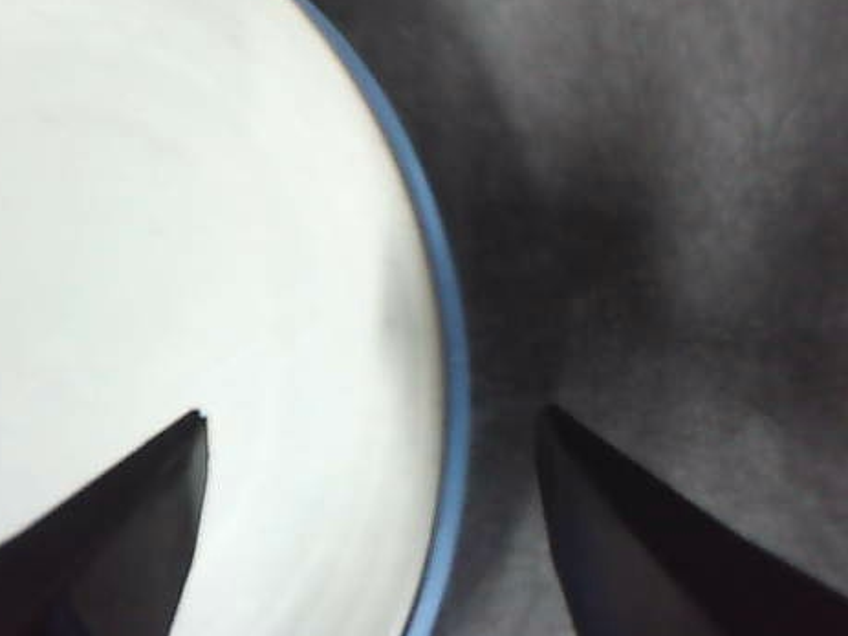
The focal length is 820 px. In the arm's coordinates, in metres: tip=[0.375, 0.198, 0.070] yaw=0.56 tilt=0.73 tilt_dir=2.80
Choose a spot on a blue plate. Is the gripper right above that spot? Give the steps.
Blue plate: at (449, 352)
Going straight down, the gripper lands at: (422, 431)
Offset right in the image ≈ 0.007 m
Offset up in the image ≈ 0.012 m
Image right, in the arm's axes = (cos(yaw), sin(yaw)) = (cos(0.56), sin(0.56)) = (0.847, 0.531)
Image up, in the arm's axes = (-sin(yaw), cos(yaw)) = (-0.531, 0.847)
Move = offset right × image right + offset up × image up = 0.007 × (0.847, 0.531) + 0.012 × (-0.531, 0.847) = (0.000, 0.014) m
Target = tip + move = (0.375, 0.198) + (0.000, 0.014) = (0.375, 0.212) m
Length of the move = √(0.000² + 0.014²) = 0.014 m
Lined up (within 0.02 m)? 0.014 < 0.02, so yes
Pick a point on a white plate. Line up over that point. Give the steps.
White plate: at (81, 242)
Going straight down, the gripper lands at: (422, 431)
Offset right in the image ≈ -0.087 m
Offset up in the image ≈ 0.038 m
Image right, in the arm's axes = (cos(yaw), sin(yaw)) = (cos(0.56), sin(0.56)) = (0.847, 0.531)
Image up, in the arm's axes = (-sin(yaw), cos(yaw)) = (-0.531, 0.847)
Move = offset right × image right + offset up × image up = -0.087 × (0.847, 0.531) + 0.038 × (-0.531, 0.847) = (-0.094, -0.014) m
Target = tip + move = (0.375, 0.198) + (-0.094, -0.014) = (0.281, 0.184) m
Length of the move = √((-0.094)² + (-0.014)²) = 0.095 m
Lined up already (within 0.02 m)? 0.095 ≥ 0.02, so no
